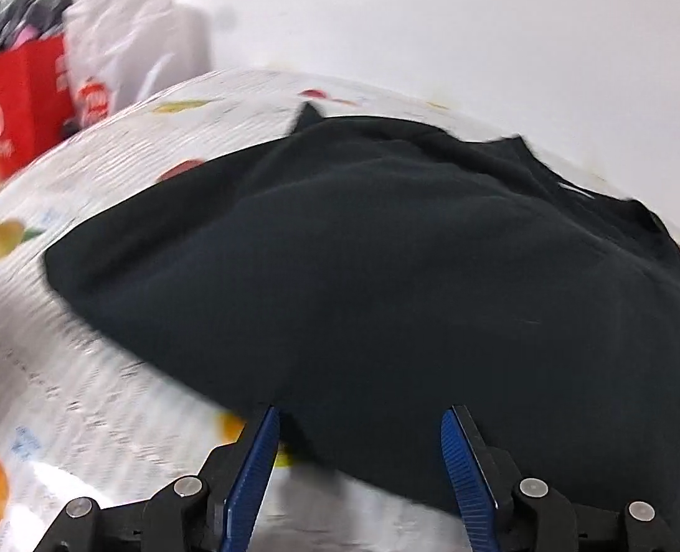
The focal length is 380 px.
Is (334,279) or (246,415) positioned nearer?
(246,415)

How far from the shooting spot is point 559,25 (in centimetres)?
35.5

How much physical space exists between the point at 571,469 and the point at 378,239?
12.2cm

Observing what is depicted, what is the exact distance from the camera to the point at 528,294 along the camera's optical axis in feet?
0.524

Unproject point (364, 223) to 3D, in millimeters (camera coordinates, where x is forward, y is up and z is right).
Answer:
(170, 23, 11)

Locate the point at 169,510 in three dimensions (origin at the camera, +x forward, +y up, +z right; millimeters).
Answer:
(59, -45, -34)

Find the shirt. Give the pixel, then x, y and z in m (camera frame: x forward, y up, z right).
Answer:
(446, 290), at (0.155, -0.006, 0.044)

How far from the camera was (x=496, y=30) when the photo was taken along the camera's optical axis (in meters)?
0.394

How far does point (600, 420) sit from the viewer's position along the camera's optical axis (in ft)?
0.400

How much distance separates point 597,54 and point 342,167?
42.3 cm

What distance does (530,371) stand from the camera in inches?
5.31

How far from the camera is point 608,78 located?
366 mm

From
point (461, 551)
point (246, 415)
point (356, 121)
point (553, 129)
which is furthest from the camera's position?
point (553, 129)

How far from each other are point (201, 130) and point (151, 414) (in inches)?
9.62

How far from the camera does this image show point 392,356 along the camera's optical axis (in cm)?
13.3

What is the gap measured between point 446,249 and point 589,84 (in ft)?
1.409

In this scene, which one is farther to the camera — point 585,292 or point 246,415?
point 585,292

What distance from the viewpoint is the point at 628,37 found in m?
0.318
